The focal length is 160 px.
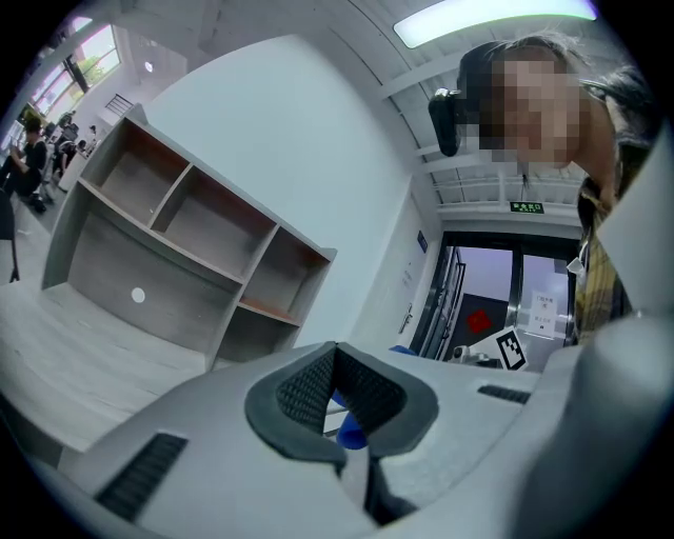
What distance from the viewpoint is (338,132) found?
2.398 feet

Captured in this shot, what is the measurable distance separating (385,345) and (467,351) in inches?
52.53

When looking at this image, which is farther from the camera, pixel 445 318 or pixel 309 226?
pixel 445 318

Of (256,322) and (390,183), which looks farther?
(390,183)

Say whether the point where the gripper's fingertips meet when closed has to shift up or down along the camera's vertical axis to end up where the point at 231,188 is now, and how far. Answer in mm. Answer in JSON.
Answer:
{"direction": "up", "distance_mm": 279}

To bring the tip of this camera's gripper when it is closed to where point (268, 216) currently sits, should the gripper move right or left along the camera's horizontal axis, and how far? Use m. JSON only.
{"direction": "left", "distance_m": 0.221}

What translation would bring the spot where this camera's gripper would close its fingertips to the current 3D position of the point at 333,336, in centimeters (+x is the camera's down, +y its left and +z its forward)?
(33.7, 2.7, 75.6)

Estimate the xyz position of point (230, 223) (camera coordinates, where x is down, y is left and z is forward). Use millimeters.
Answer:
(-158, 378, 494)

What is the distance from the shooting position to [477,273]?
3.018 metres

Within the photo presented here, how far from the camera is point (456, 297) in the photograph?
2.245m

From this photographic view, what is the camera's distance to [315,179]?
0.691m

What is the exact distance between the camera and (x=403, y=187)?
3.899 ft

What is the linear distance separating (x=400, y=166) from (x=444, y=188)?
98.5cm

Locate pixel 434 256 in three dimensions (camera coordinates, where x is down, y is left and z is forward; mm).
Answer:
(-152, -1262, 1864)

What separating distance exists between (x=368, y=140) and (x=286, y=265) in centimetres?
96.1

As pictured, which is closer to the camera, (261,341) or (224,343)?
(224,343)

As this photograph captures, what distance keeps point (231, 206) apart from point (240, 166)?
0.533ft

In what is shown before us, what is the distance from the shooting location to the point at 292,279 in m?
0.678

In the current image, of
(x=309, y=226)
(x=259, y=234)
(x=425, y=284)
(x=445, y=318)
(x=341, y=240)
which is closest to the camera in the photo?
(x=259, y=234)

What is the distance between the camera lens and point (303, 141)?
2.042ft

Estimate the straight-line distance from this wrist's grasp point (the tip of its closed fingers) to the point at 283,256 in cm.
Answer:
58.4

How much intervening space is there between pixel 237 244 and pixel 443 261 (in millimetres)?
2300

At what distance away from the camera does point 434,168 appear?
4.602 ft

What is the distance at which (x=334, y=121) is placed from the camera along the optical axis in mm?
703

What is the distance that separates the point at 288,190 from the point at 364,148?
0.628 m

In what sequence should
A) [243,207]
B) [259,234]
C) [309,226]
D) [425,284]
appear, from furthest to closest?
[425,284] → [309,226] → [259,234] → [243,207]

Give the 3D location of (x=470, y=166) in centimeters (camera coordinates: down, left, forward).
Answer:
(-109.0, -143.4, 123.5)
